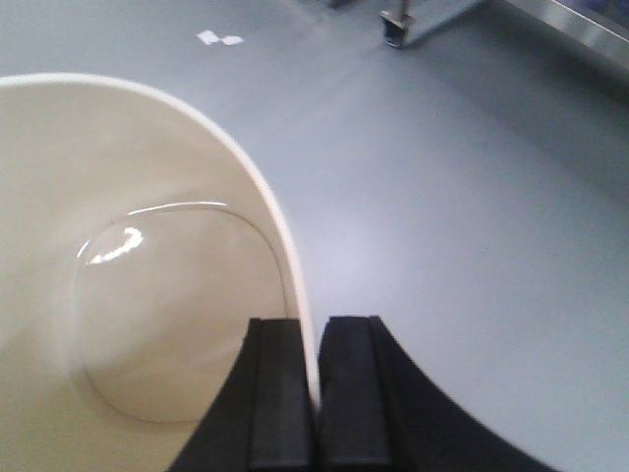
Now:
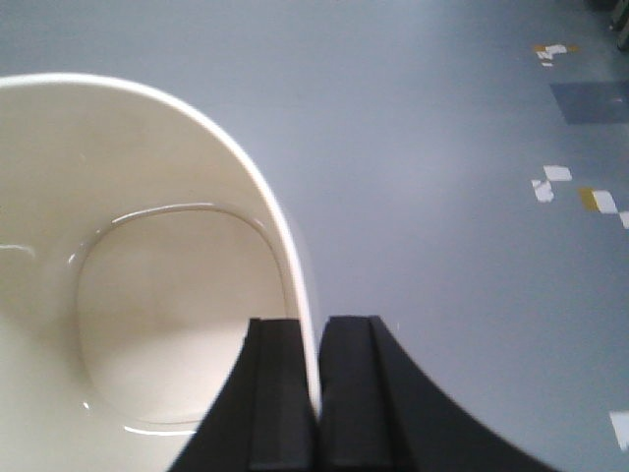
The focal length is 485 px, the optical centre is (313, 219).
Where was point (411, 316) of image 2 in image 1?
[402, 304]
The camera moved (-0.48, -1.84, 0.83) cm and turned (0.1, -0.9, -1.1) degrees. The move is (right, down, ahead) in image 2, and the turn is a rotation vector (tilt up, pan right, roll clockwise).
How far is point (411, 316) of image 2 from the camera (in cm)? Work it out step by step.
Match in image 1: (402, 304)
Lens distortion: small
Without the rotation = (402, 304) rotated by (-0.1, 0.9, 1.1) degrees = (408, 307)
Parallax in y = 307 − 316 = -9 px, too small to triangulate
Estimated depth ≈ 114.3 cm
